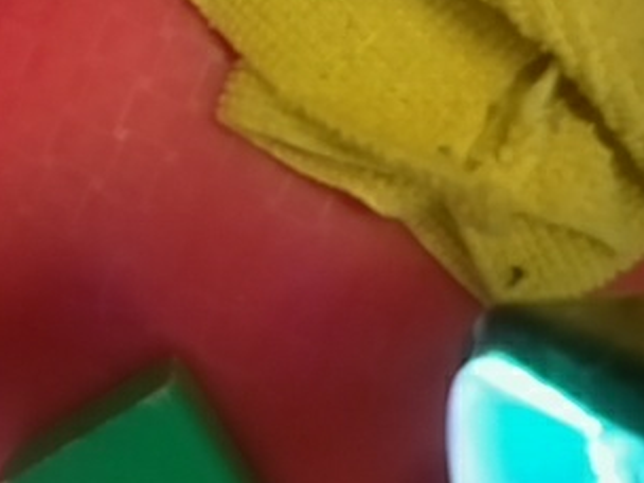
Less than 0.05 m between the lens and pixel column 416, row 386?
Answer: Nope
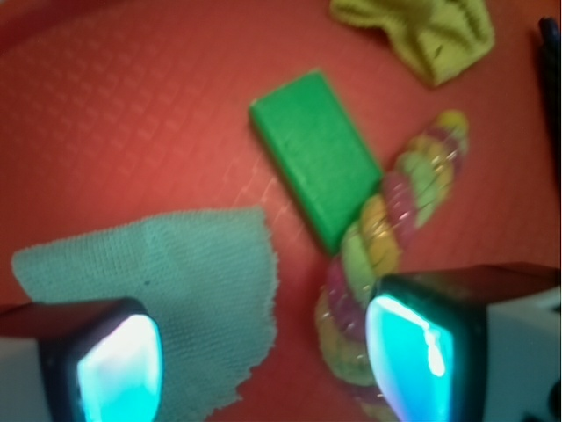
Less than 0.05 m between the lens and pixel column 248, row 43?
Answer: Nope
